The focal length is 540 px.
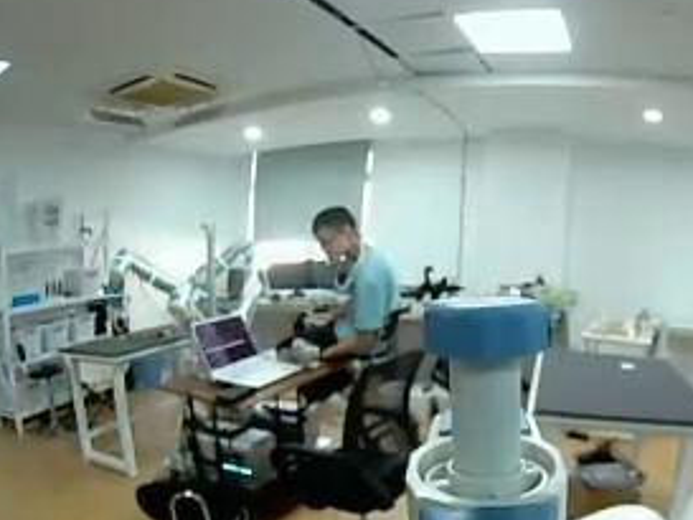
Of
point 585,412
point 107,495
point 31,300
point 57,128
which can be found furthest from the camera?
point 57,128

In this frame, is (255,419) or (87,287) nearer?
(255,419)

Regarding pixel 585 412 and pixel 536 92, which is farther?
pixel 536 92

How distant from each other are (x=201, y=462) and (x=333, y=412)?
2.614ft

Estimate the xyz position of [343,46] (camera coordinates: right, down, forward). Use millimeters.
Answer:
(-88, -1435, 3436)

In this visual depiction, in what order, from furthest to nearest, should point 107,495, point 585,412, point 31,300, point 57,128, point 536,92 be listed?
point 57,128, point 31,300, point 536,92, point 107,495, point 585,412

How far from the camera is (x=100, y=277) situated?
4.843m

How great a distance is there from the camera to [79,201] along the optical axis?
15.776 ft

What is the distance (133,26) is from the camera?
112.18 inches

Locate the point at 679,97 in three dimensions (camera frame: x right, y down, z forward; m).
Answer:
(2.233, -1.310, 3.230)

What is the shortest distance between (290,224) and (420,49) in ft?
10.905

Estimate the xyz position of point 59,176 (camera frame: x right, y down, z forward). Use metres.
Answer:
(-2.751, -0.937, 4.596)

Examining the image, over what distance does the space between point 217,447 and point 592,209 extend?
4.041 m

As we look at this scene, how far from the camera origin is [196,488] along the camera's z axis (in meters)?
1.311

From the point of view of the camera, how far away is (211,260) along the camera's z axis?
3251 mm

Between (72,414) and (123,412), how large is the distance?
5.634 feet

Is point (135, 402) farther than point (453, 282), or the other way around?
point (453, 282)

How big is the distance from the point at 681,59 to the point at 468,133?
8.946 feet

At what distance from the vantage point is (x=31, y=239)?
420.1 cm

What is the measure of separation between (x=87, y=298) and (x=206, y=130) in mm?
1929

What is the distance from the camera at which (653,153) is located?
449.6 cm

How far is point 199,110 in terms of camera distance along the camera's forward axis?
4.811 metres

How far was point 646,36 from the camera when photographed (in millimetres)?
2595
